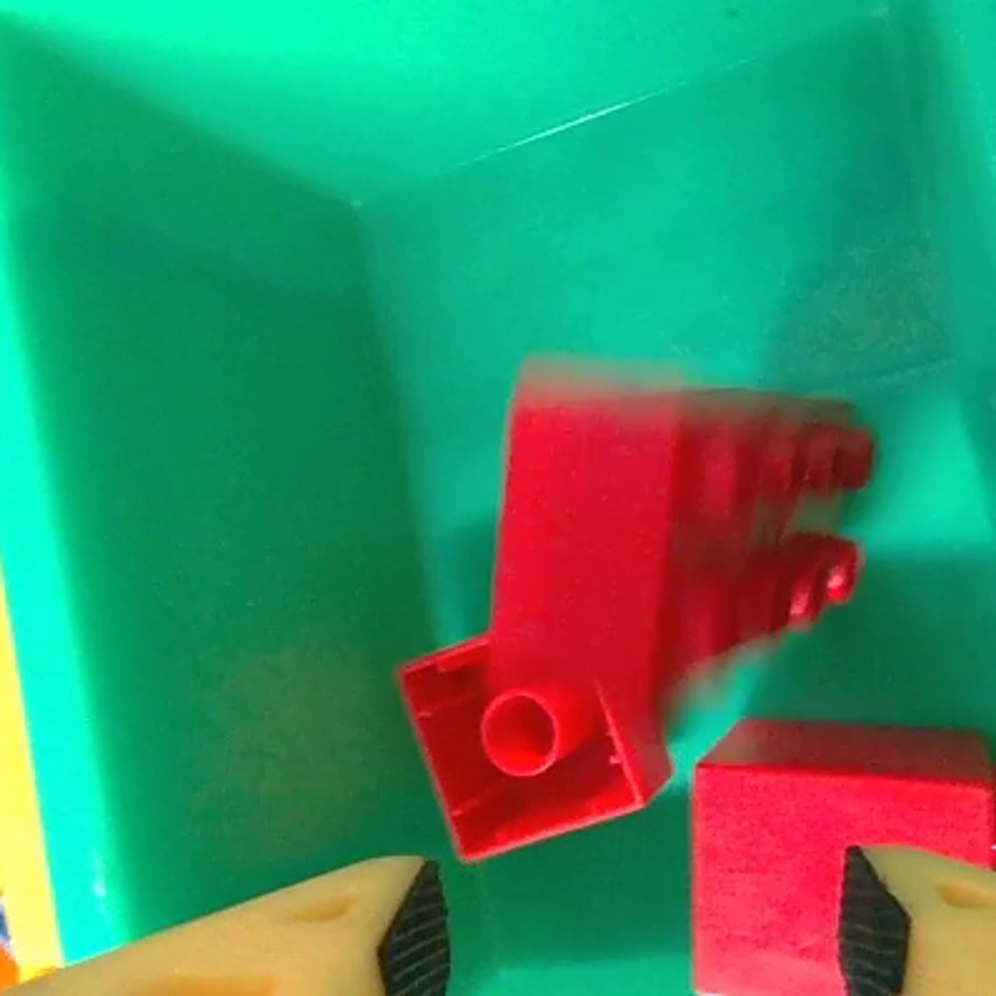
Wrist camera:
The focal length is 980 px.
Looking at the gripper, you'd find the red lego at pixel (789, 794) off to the right in this shot.
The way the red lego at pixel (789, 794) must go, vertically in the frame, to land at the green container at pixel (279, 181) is up.
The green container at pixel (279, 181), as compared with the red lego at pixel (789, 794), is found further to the left in the image.
